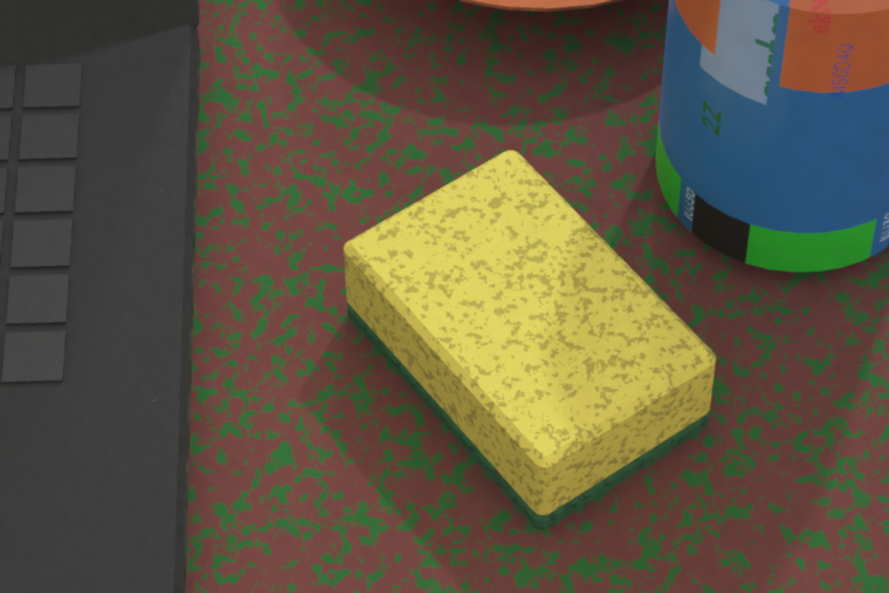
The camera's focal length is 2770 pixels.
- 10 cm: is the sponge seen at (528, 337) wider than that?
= no
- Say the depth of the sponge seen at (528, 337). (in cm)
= 71.0
